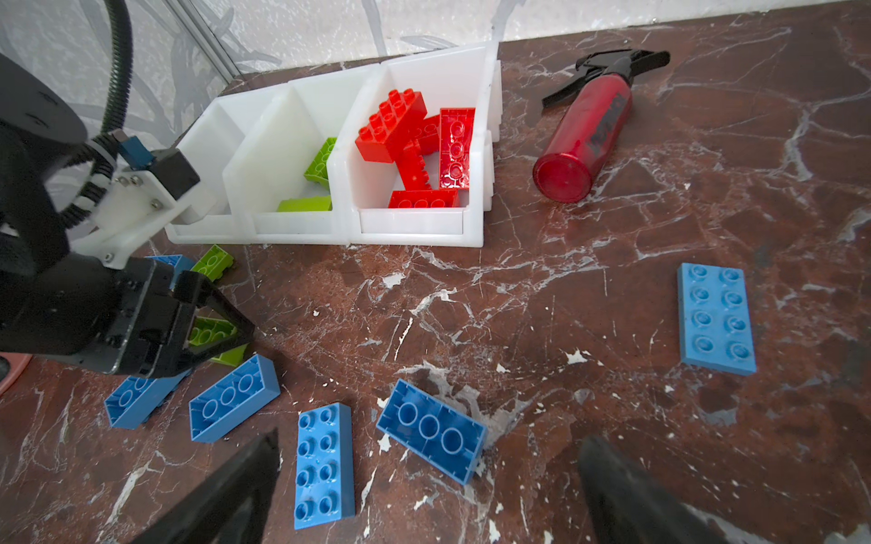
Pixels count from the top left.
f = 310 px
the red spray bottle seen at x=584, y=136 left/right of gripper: Right
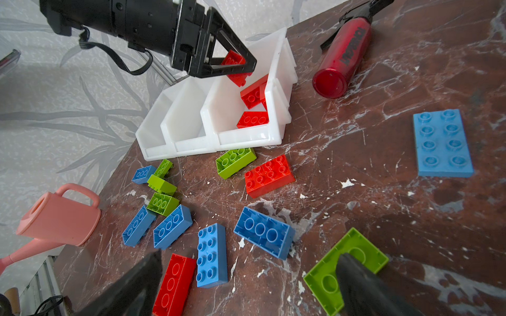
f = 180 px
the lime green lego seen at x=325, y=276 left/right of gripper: Right
